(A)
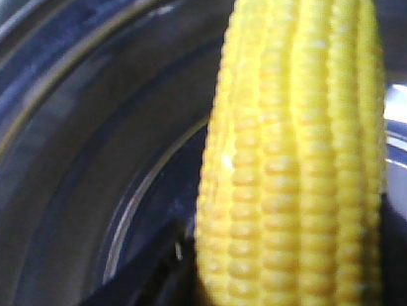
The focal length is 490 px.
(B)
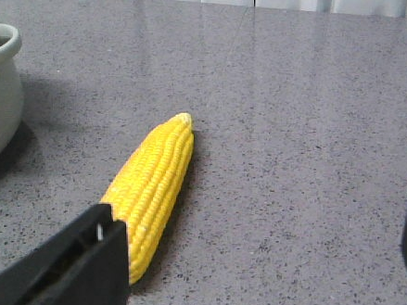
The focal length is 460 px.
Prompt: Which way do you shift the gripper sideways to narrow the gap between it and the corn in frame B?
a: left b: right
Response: a

